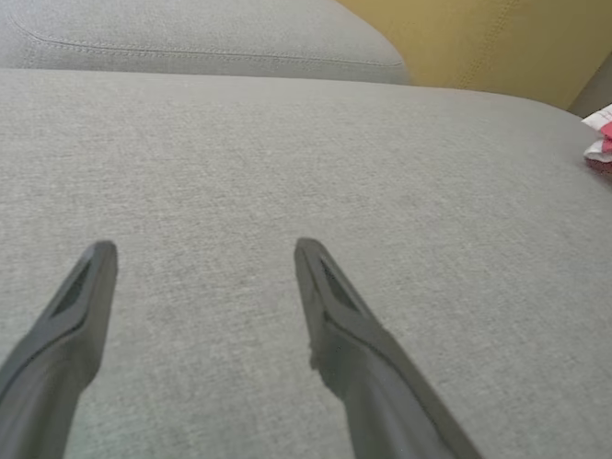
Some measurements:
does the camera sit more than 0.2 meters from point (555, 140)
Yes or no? Yes.
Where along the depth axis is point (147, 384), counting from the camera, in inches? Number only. 5
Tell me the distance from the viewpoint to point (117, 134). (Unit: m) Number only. 0.21
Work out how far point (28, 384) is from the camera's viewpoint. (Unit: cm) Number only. 6
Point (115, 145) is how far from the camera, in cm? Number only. 20
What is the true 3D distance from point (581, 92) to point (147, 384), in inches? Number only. 37
